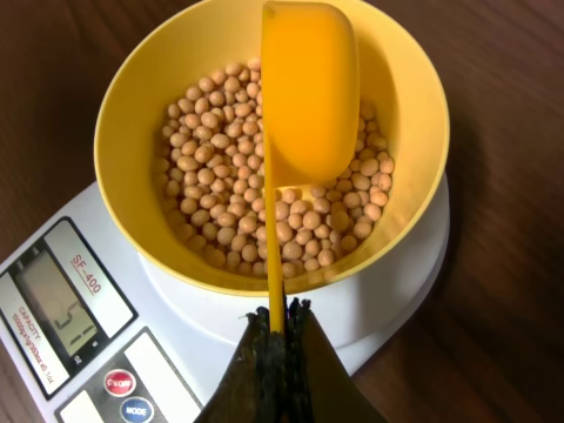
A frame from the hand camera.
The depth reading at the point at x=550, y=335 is 0.174 m.
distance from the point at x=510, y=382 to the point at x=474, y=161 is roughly 0.109 m
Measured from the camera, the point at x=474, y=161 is 0.206 m away.
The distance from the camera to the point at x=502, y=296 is 0.182 m.
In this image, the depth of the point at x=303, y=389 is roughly 0.064 m.
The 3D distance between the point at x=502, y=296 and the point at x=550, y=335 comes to 0.025 m.
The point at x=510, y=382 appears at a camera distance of 0.169 m.
